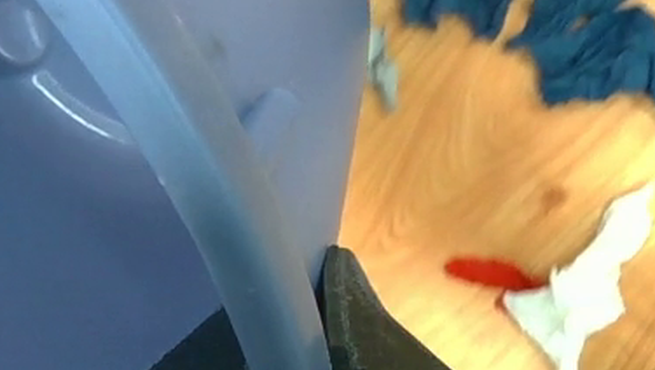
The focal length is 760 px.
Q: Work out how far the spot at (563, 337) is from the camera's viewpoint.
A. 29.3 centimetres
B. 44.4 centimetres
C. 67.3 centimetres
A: B. 44.4 centimetres
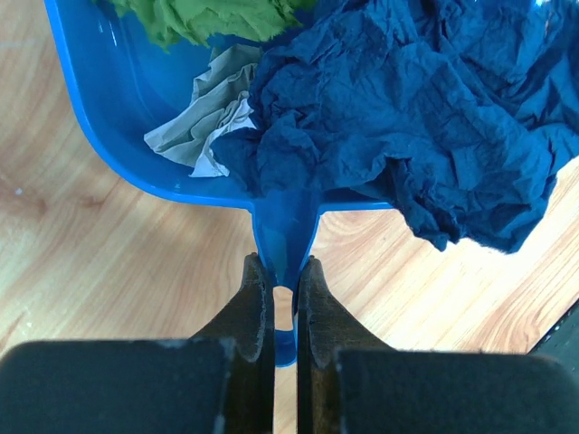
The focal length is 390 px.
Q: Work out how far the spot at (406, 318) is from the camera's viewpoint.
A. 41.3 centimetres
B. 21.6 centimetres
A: B. 21.6 centimetres
